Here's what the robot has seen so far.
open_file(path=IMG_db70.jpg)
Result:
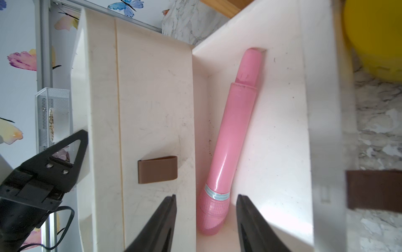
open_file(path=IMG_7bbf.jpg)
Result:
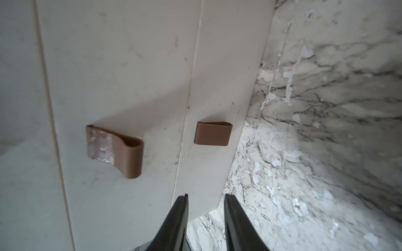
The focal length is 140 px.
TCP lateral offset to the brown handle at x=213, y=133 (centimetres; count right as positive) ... 0.9
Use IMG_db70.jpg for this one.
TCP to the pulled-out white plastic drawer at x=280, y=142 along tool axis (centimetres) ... 7.3
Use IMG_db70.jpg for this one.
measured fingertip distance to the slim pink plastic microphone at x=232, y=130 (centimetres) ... 9.9
